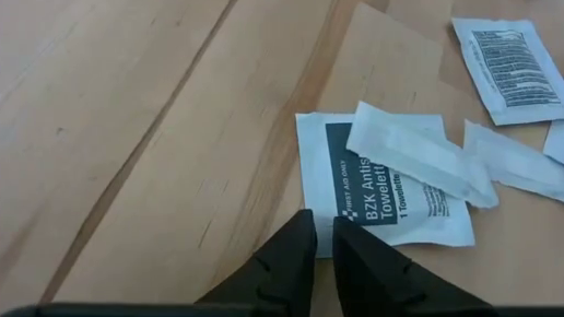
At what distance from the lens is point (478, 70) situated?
16.1 cm

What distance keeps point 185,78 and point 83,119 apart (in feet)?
0.11

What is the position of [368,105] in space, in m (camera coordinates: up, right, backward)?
(0.019, 0.031, -0.128)

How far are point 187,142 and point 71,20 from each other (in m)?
0.06

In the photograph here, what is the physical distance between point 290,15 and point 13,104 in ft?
0.33

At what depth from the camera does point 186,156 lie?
111 millimetres

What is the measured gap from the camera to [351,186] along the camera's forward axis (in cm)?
11.3

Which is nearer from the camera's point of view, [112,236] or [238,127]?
[112,236]

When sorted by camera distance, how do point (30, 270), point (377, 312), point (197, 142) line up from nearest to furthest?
point (377, 312), point (30, 270), point (197, 142)

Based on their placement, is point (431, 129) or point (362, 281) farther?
point (431, 129)

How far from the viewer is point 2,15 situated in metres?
0.12

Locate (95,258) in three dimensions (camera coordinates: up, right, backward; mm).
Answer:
(-27, -50, -94)

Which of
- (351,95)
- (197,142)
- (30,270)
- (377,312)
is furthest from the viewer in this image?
(351,95)

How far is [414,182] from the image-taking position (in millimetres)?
117

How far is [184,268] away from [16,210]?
0.05 metres

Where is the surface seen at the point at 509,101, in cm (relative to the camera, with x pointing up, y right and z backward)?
(2.5, 10.1, -15.6)

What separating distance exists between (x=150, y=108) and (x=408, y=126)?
0.294ft

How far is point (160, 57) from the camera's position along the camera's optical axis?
4.86 inches

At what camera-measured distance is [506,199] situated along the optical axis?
13.3 cm

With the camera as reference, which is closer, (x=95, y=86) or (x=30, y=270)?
(x=30, y=270)

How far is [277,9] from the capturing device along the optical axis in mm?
145

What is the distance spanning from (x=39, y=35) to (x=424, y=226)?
13.9 cm

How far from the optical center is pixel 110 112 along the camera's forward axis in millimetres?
112
